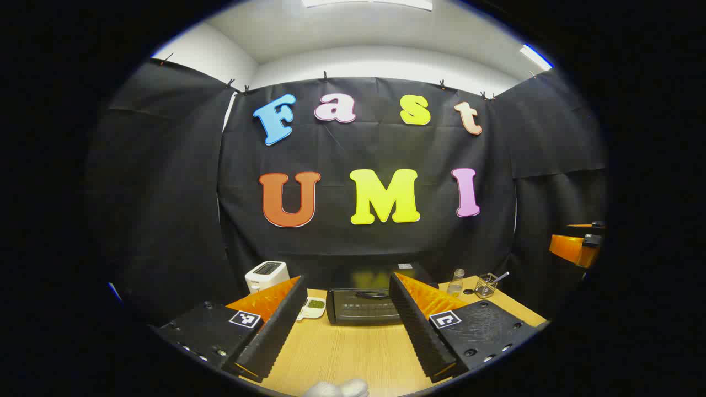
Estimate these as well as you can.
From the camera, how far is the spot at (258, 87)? 82.1cm
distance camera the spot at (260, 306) 8.2cm
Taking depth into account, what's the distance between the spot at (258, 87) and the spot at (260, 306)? 133.3cm
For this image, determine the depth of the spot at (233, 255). 74.5cm
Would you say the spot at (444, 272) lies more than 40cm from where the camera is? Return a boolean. True
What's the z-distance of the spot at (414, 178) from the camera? 83.2cm
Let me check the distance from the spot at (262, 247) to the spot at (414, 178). 85.3cm
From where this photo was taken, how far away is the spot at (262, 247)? 76.5cm
